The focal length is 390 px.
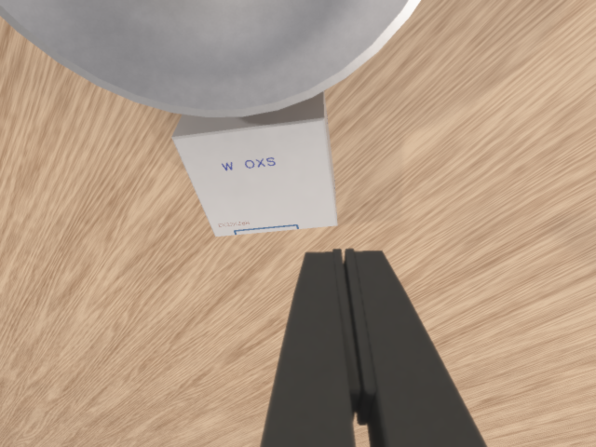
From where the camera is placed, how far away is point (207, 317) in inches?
13.15

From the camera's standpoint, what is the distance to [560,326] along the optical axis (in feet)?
1.079

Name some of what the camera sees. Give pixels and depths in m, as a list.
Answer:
- box [262,169]: 0.177 m

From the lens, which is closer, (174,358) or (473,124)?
(473,124)

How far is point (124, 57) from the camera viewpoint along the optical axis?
0.141 meters

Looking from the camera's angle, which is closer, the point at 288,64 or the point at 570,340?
the point at 288,64

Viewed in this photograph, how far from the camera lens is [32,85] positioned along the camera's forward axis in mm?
191

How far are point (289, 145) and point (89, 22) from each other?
0.084m

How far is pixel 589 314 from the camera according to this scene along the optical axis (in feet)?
1.034

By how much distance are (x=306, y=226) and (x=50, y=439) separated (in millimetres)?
620

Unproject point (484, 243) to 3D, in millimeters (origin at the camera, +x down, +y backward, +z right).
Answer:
(13, -261, 124)

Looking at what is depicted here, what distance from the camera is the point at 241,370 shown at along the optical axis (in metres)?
0.403

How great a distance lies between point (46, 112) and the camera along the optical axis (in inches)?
7.93

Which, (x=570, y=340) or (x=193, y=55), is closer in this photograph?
(x=193, y=55)

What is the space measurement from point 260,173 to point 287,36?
0.058 metres

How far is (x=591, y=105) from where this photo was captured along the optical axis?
19.1 centimetres

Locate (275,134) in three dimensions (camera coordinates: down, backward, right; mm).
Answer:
(-37, -164, -10)

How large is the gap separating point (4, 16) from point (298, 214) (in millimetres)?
132
